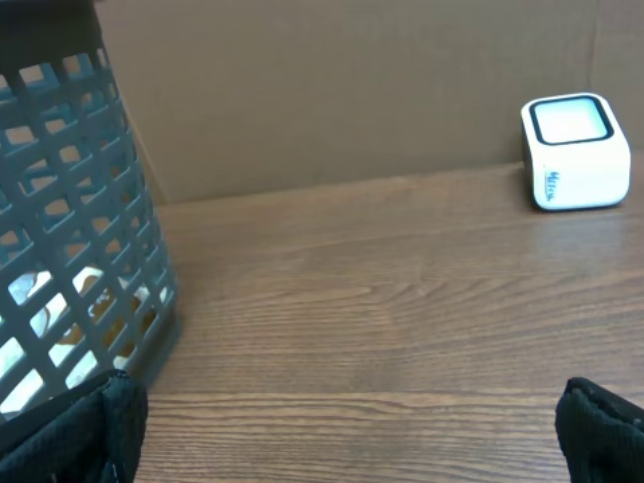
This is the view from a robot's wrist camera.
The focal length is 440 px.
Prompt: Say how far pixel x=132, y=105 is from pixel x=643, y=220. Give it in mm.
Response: 698 millimeters.

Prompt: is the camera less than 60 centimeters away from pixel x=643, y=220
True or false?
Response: True.

